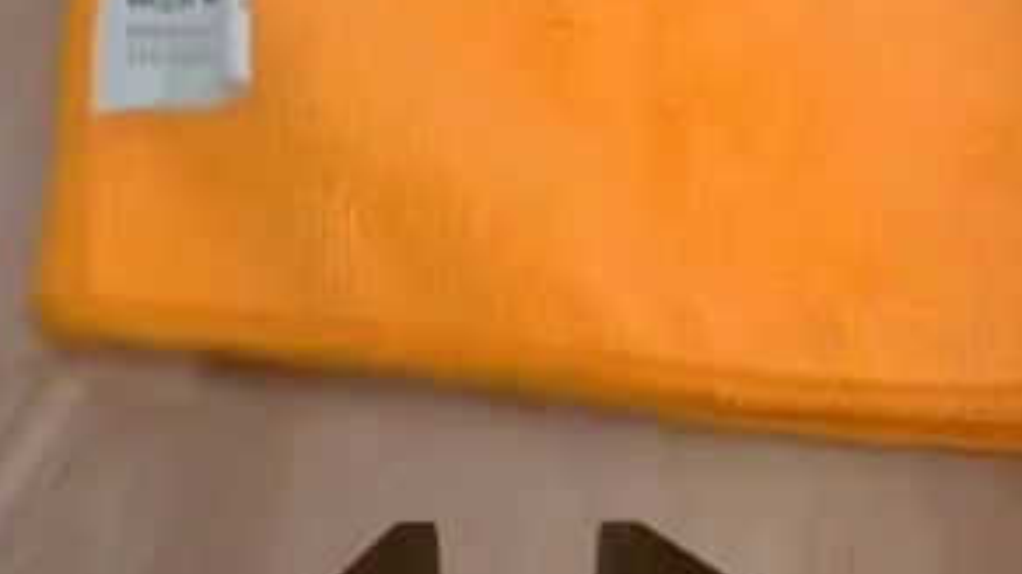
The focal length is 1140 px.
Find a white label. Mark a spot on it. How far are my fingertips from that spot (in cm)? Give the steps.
Where the fingertips would meet: at (537, 563), depth ~ 10.9 cm
White label: at (173, 15), depth ~ 17.0 cm
Ahead = object depth - fingertip depth = 17.0 - 10.9 = 6.1 cm
Right of the fingertips ~ -4.8 cm
Down from the fingertips ~ -7.1 cm
Straight-line distance = sqrt(ahead**2 + right**2 + down**2) = sqrt(6.1**2 + (-4.8)**2 + (-7.1)**2) = 10.5 cm
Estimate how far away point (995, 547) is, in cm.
18.3
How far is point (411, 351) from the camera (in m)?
0.161
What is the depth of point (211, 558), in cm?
15.3
